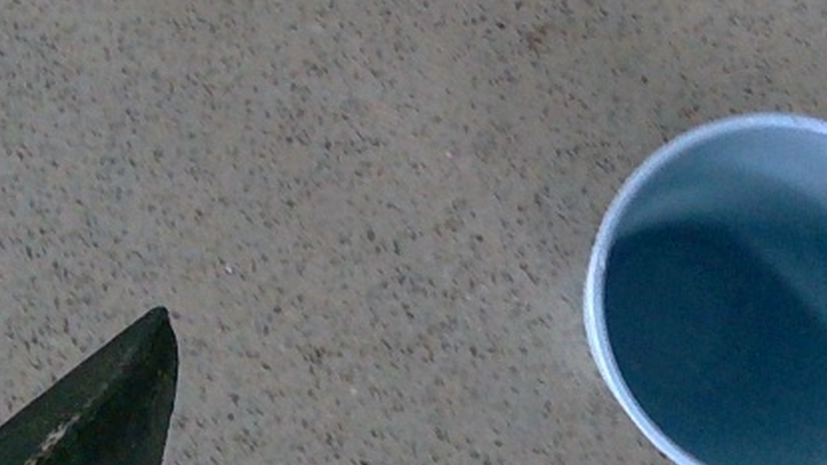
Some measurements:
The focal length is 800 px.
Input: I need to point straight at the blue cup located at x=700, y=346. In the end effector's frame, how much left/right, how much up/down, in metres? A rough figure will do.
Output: right 0.08 metres; down 0.11 metres
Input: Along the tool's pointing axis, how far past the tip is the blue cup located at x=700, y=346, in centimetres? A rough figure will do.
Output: about 11 centimetres
